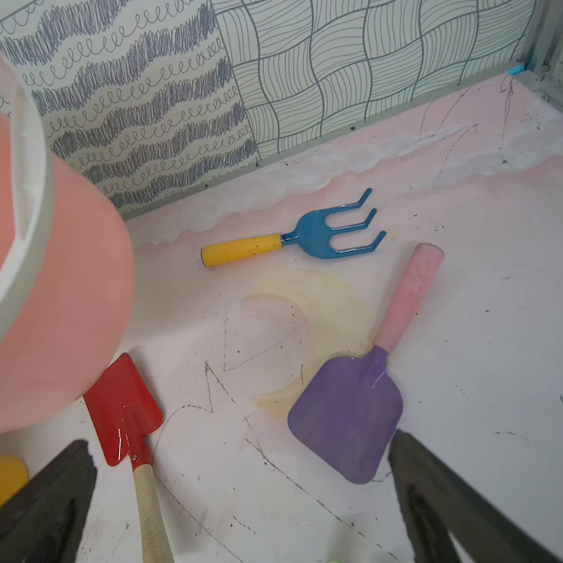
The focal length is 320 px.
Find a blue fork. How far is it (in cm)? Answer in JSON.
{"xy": [312, 235], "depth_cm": 37.1}
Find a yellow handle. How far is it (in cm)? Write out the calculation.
Position in the image: (240, 249)
Endpoints: (201, 258), (280, 238)
Size in pixels = √((280 − 201)² + (258 − 238)²) = 81 px
Physical size ≈ 9.9 cm
Depth = focal length × physical size / size in pixels = 320 × 9.9 / 81 = 39.1 cm
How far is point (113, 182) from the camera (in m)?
0.512
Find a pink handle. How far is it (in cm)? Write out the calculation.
Position in the image: (425, 262)
Endpoints: (383, 349), (433, 245)
Size in pixels = √((433 − 383)² + (349 − 245)²) = 115 px
Physical size ≈ 10.0 cm
Depth = focal length × physical size / size in pixels = 320 × 10.0 / 115 = 27.8 cm
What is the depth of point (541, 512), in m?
0.204
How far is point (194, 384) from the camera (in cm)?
33.2
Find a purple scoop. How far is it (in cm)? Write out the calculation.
Position in the image: (346, 411)
Endpoints: (321, 457), (386, 368)
Size in pixels = √((386 − 321)² + (457 − 368)²) = 110 px
Physical size ≈ 9.0 cm
Depth = focal length × physical size / size in pixels = 320 × 9.0 / 110 = 26.2 cm
